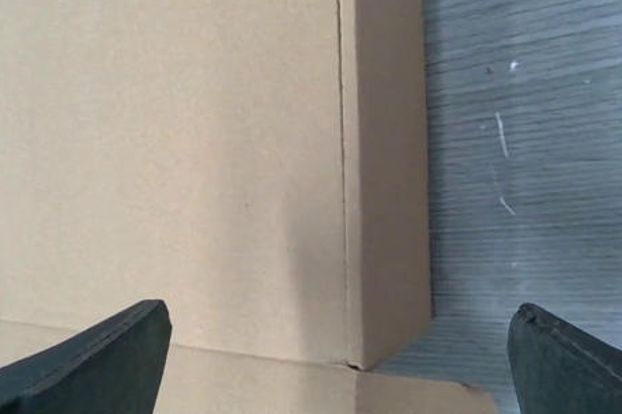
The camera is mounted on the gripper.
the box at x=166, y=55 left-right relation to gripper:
left
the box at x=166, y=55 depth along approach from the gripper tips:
0.109 meters
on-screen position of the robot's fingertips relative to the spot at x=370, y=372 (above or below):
above
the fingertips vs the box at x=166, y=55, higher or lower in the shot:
lower
